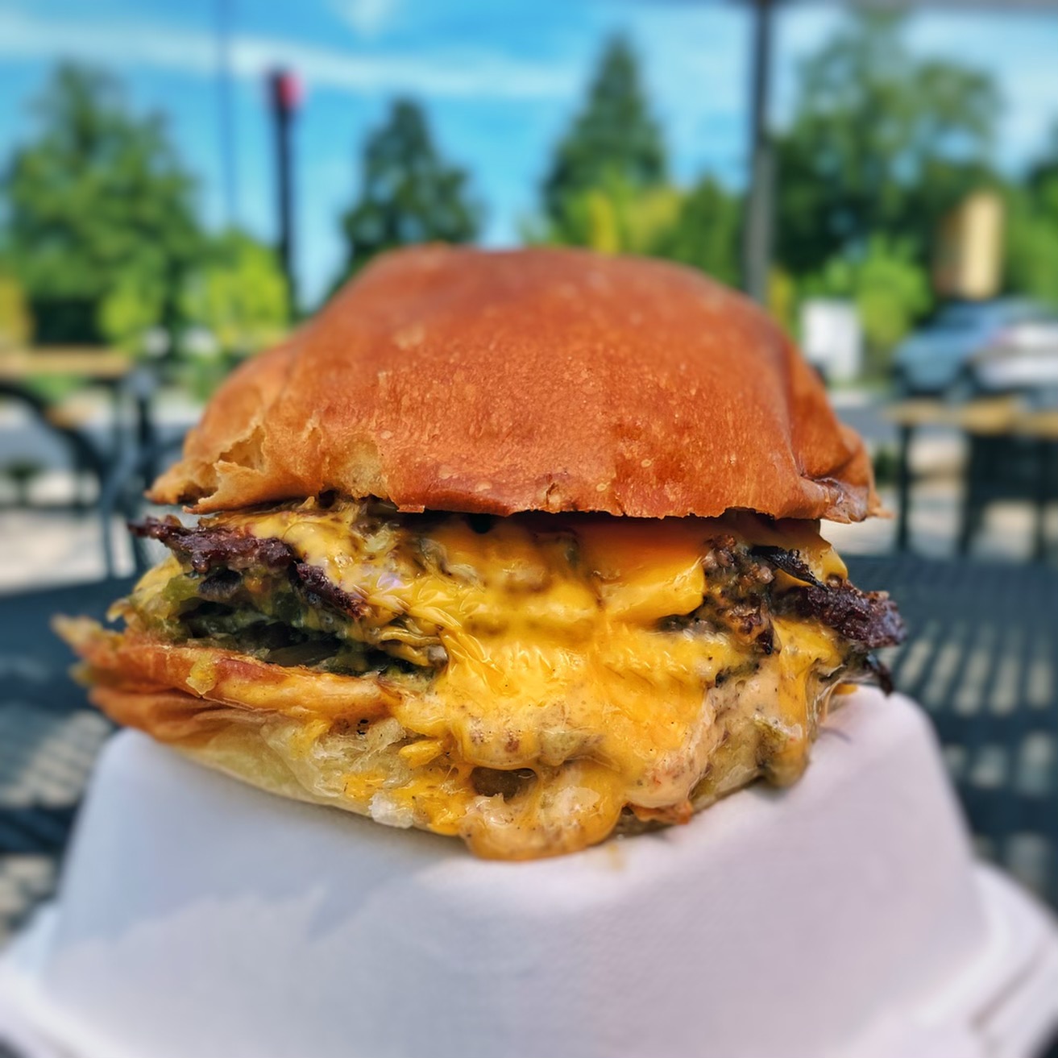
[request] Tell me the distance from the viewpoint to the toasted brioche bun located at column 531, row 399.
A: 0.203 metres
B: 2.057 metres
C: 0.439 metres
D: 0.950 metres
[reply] A
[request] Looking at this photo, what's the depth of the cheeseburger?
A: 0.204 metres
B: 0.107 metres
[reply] A
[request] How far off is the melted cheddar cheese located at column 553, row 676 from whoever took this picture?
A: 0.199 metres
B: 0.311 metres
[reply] A
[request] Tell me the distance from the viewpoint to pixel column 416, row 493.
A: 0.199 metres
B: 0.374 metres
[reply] A
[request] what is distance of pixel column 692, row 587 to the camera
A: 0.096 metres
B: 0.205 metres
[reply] B
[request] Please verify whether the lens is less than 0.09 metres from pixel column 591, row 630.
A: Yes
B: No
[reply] B
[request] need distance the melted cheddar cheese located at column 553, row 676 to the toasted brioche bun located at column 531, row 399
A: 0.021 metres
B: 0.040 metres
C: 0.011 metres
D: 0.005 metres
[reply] B
